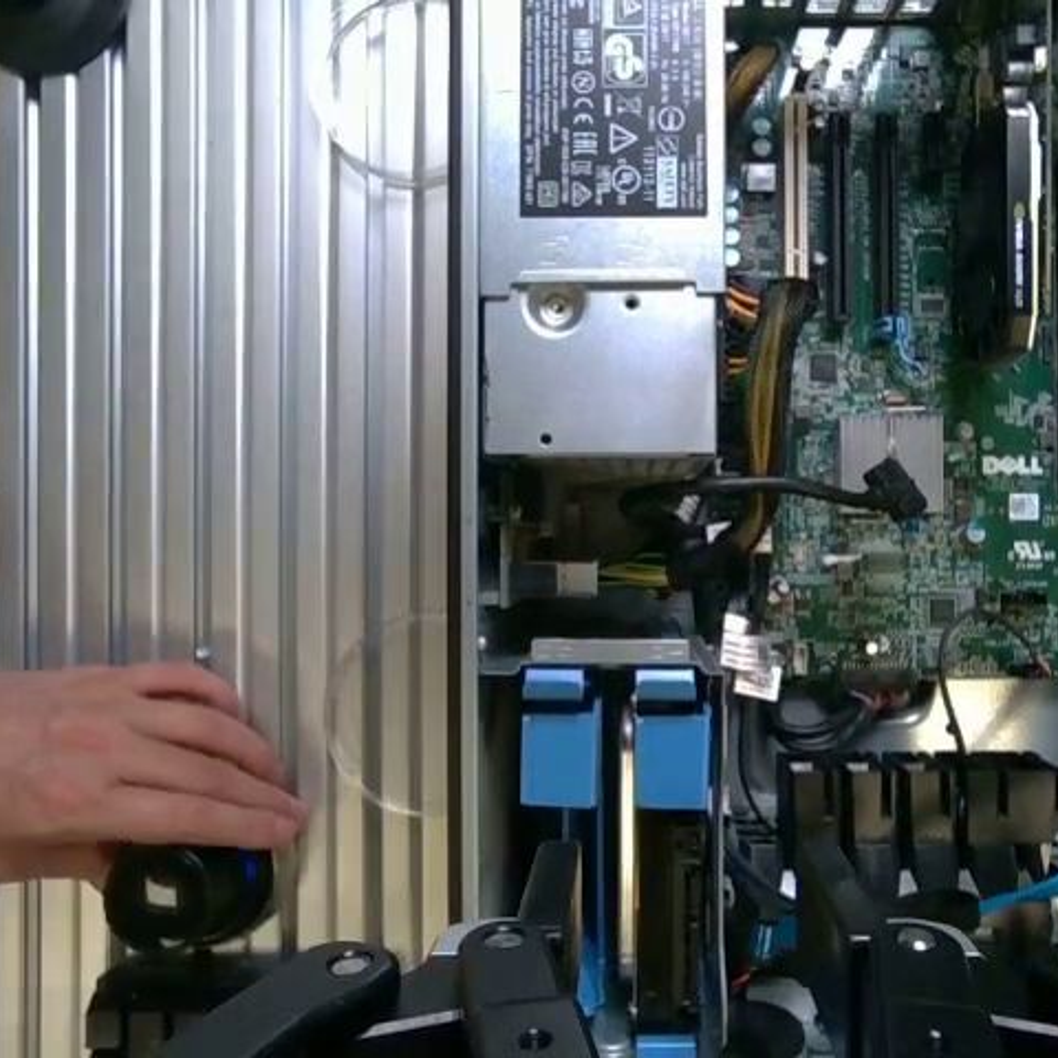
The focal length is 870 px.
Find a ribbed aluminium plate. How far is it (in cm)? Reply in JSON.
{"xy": [232, 329], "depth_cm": 40.9}
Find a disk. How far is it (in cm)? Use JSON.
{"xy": [666, 865], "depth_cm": 25.0}
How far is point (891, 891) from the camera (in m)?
0.298
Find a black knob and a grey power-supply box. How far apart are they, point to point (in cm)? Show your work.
Black knob: pixel (188, 891), depth ≈ 35.7 cm
Grey power-supply box: pixel (594, 135), depth ≈ 23.3 cm
Offset across the image ≈ 30.9 cm
Depth offset = 35.7 - 23.3 = 12.4 cm
Straight-line distance = sqrt(offset across the image^2 + depth offset^2) = sqrt(30.9^2 + 12.4^2) = 33.3 cm
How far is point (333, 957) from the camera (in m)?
0.092
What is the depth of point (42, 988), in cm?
41.0
